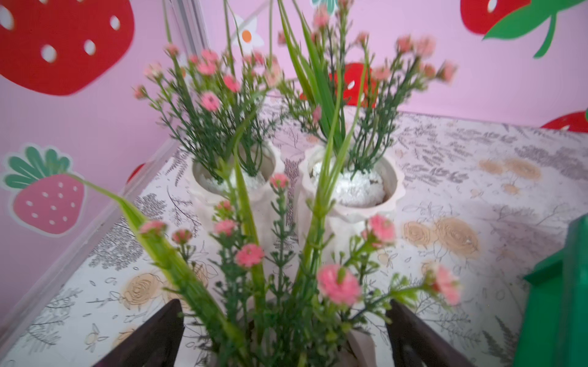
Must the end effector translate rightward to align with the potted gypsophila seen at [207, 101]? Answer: nope
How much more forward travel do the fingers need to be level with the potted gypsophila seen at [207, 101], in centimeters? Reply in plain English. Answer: Along where the gripper points, the separation between its tips and the potted gypsophila seen at [207, 101] is 5.8 cm.
